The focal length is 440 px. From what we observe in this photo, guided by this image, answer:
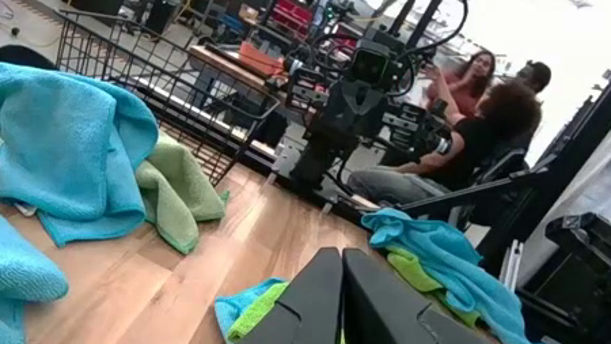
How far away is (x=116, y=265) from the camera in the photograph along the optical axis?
37.1 centimetres

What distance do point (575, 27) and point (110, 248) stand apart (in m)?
4.846

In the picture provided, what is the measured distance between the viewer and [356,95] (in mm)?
584

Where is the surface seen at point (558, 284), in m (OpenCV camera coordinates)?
(1.749, 0.779, 2.984)

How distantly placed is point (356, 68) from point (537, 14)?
4677 millimetres

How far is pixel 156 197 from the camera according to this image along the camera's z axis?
455 mm

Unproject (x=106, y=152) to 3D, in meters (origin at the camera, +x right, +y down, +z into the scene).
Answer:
(-0.190, -0.018, 0.420)

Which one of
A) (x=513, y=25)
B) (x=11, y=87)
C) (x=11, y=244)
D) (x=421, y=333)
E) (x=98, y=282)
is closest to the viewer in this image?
(x=421, y=333)

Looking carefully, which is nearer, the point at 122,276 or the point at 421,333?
the point at 421,333

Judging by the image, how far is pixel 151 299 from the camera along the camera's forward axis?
0.353 meters

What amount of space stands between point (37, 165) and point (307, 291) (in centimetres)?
40.0

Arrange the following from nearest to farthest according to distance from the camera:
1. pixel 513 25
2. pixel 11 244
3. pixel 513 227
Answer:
pixel 11 244
pixel 513 227
pixel 513 25

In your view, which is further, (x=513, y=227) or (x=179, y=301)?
(x=513, y=227)

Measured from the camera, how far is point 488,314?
62.6cm

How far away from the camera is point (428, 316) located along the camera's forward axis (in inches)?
2.73

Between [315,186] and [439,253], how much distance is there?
0.776 ft

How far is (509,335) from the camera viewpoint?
615 mm

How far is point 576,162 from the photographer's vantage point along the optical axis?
2.329ft

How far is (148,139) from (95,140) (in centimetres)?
7.5

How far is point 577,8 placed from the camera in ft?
13.643

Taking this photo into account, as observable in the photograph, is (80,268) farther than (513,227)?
No

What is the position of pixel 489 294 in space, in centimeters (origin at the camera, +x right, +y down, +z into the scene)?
(27.7, 18.4, 65.1)

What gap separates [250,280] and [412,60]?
16.03 inches
